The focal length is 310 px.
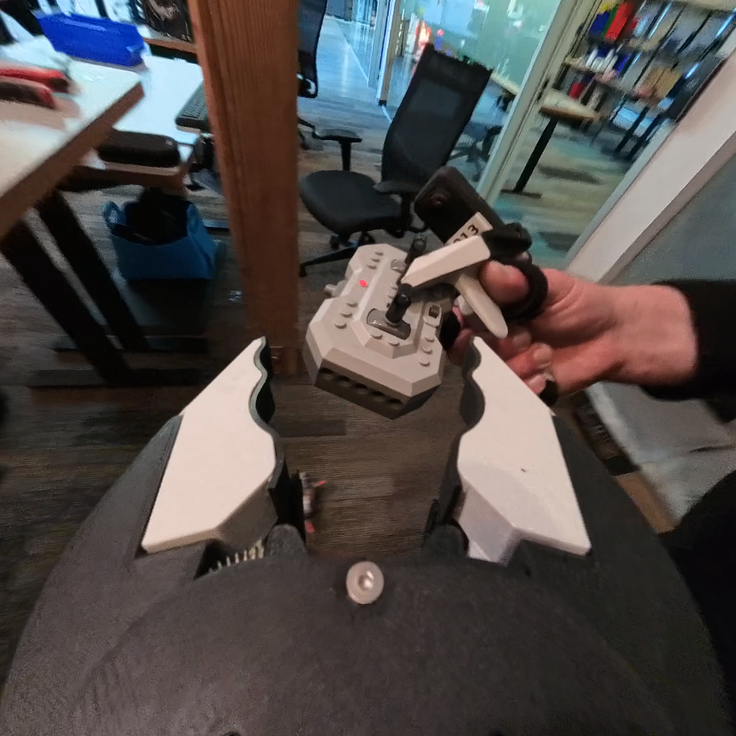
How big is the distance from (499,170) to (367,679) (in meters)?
2.386

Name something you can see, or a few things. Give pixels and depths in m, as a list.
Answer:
- table (59, 131): 0.431 m
- black office chair (398, 159): 1.585 m
- wooden post (255, 159): 0.713 m
- blue bag (159, 239): 1.499 m
- grey brick-built remote controller (358, 342): 0.132 m

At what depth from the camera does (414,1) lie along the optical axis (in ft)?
12.359

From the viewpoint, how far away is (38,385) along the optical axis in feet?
3.779

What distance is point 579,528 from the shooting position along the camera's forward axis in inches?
2.38

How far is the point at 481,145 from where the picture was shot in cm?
372.5

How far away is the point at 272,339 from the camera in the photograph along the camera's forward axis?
1189 millimetres

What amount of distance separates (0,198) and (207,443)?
1.565 feet

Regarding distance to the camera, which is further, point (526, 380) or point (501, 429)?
point (526, 380)

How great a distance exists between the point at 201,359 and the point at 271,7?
117.6cm

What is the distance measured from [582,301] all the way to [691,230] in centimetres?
129.7

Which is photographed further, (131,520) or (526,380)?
(526,380)

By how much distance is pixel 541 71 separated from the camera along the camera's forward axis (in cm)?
155.5

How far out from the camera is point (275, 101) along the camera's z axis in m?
0.640

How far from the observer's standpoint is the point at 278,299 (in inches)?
41.11

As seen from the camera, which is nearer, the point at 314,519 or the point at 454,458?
the point at 454,458

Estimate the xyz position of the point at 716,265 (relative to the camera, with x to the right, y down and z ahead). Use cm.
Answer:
(111.0, -32.8, 98.5)

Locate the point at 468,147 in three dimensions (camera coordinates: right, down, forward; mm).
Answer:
(1182, -2595, 3626)
